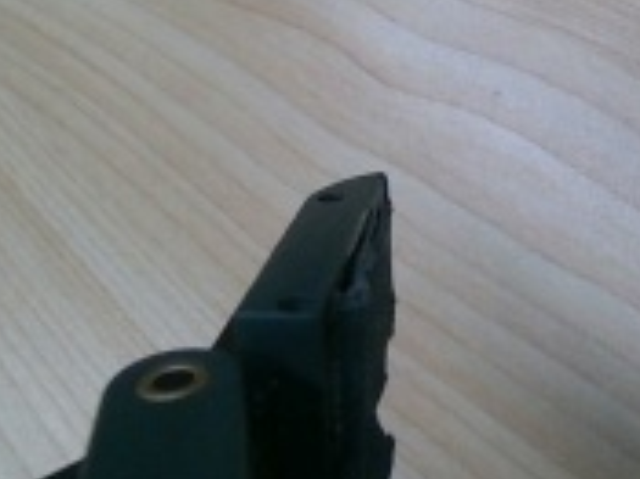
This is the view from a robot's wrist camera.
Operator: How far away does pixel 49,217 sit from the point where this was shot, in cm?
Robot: Approximately 18.4 centimeters.
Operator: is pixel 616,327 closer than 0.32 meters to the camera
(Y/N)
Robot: Y
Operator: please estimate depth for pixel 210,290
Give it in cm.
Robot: That's 16.4 centimeters.
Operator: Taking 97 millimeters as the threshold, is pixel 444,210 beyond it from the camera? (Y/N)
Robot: Y
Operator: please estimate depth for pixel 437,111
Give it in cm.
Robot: 16.5 centimeters, roughly.
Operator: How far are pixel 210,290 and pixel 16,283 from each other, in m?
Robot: That's roughly 0.043 meters.
